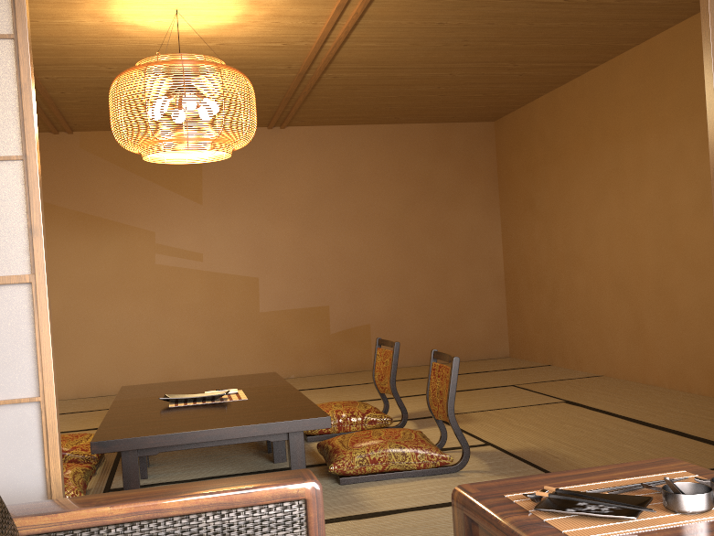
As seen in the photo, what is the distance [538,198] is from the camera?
7.67 meters

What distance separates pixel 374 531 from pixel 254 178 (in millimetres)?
5490

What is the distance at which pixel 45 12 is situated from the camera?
4463 mm

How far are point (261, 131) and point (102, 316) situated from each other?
236 cm

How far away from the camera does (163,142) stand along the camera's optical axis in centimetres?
428

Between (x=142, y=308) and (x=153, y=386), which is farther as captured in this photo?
(x=142, y=308)

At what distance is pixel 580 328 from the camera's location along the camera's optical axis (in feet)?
23.0

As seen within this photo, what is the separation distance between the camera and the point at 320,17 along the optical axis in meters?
4.85

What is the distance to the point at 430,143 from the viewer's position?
845cm

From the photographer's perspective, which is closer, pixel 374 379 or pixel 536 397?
pixel 374 379

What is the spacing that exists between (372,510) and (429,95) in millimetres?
4646

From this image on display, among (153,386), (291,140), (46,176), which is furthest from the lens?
(291,140)

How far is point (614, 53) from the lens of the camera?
6.12m

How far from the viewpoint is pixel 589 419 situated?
4.85 meters

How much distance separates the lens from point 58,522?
5.20 ft

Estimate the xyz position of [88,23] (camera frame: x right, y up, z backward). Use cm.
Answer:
(-153, 139, -468)

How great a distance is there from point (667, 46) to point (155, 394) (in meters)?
4.09

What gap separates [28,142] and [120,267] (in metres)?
5.95

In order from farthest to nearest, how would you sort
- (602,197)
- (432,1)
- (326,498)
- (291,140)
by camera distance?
(291,140) > (602,197) > (432,1) > (326,498)

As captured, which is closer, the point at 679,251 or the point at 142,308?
the point at 679,251

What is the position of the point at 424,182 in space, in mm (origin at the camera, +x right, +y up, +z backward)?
(702, 884, -8417)

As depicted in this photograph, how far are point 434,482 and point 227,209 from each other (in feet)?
16.0

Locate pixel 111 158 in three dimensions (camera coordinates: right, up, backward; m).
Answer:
(-2.33, 1.03, -7.75)
